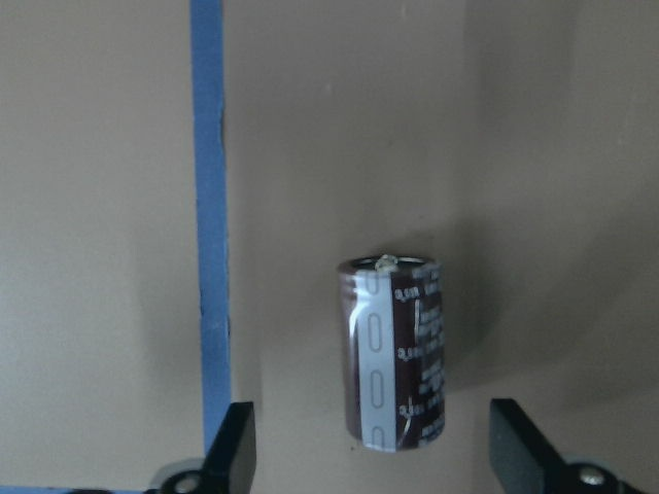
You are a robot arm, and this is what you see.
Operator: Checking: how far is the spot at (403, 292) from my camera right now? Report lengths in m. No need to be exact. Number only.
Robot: 0.13
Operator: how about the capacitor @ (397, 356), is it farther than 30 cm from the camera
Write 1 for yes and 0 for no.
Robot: 0
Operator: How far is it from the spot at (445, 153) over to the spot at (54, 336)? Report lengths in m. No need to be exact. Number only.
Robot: 0.15
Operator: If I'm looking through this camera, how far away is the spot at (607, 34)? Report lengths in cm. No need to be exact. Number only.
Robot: 14
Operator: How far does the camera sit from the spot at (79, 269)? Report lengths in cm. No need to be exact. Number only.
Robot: 16
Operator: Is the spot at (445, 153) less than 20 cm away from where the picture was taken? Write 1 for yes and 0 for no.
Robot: 1
